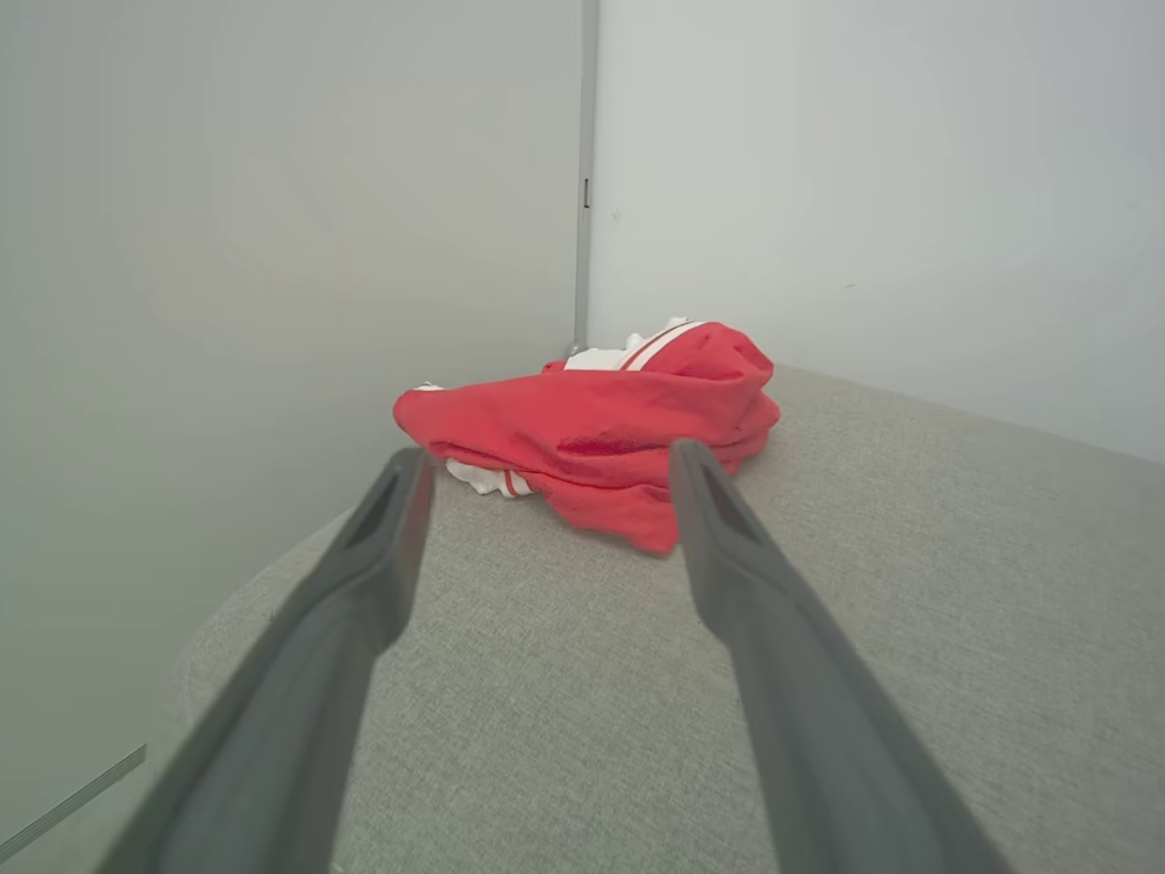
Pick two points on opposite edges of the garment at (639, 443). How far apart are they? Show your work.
True size ≈ 18.8 cm
Edges: (475, 487), (776, 408)
Size in the image = √((776 - 475)² + (487 - 408)²) = 311 px
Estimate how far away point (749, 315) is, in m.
0.742
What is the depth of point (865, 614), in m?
0.271
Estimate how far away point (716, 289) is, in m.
0.754
